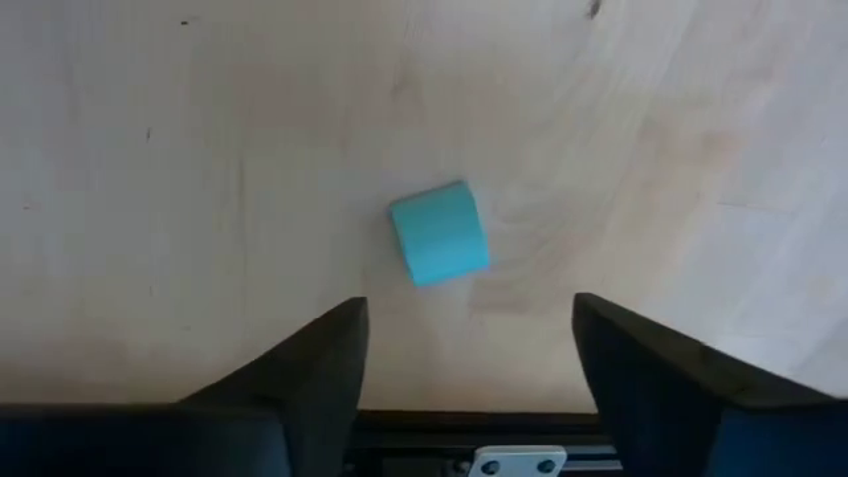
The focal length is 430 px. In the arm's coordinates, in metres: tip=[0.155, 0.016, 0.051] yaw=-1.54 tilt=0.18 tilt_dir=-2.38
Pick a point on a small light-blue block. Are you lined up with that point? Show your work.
Small light-blue block: pixel (440, 232)
Spot straight below the gripper: (438, 228)
Offset right in the image ≈ 0.001 m
Offset up in the image ≈ -0.002 m
Image right, in the arm's axes = (cos(yaw), sin(yaw)) = (cos(-1.54), sin(-1.54)) = (0.031, -1.000)
Image up, in the arm's axes = (-sin(yaw), cos(yaw)) = (1.000, 0.031)
Move = offset right * image right + offset up * image up = 0.001 * (0.031, -1.000) + (-0.002) * (1.000, 0.031) = (-0.002, -0.001) m
Goal = tip + move = (0.155, 0.016) + (-0.002, -0.001) = (0.153, 0.015) m
Distance to move = sqrt((-0.002)^2 + (-0.001)^2) = 0.002 m
Lined up (within 0.02 m)? 0.002 < 0.02, so yes
